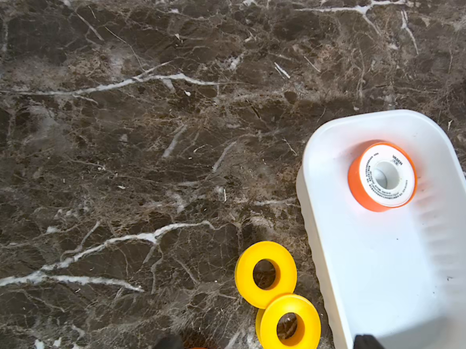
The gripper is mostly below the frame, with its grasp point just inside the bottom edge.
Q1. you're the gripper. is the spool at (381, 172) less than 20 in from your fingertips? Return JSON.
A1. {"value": true}

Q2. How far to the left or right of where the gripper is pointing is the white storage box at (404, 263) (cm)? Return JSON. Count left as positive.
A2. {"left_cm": -15.4}

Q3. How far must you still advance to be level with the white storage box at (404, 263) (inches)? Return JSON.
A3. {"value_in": 6.8}

